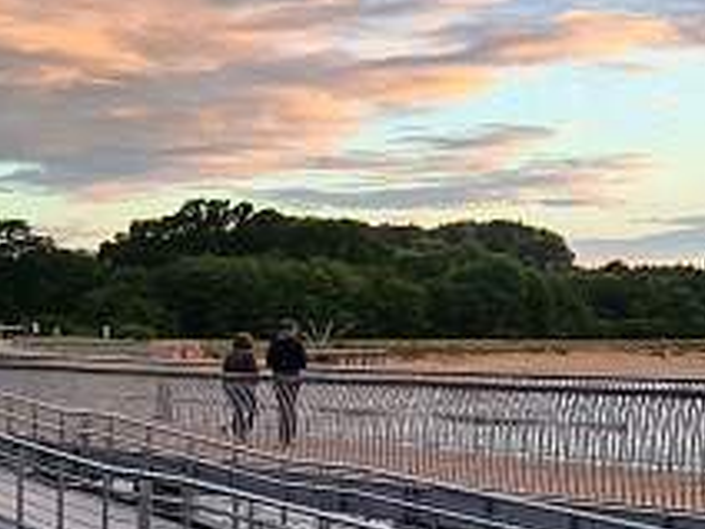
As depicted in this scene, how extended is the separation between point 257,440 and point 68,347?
30.2m

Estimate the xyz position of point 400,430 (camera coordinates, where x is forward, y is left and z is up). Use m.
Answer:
(23.18, -0.61, -2.08)

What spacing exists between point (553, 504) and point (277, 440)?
9.30 meters

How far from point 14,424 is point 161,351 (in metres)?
34.3

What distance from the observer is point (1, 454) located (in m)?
20.9

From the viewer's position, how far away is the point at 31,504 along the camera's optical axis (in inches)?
826

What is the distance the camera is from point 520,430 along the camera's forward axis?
22366 mm

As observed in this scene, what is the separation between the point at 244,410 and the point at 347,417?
200 centimetres

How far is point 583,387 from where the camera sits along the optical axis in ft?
65.4

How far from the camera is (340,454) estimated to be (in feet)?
76.5

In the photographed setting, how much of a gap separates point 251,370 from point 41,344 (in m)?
34.9

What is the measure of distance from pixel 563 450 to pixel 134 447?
664 centimetres

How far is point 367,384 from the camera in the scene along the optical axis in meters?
22.7

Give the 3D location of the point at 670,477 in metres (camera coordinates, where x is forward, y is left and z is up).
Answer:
(18.65, -3.24, -2.18)

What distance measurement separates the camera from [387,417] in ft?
75.8

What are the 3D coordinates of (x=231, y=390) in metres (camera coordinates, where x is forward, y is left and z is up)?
(25.76, 1.64, -1.74)

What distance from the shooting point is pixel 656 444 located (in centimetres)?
1952

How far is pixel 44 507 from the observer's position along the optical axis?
20948 millimetres
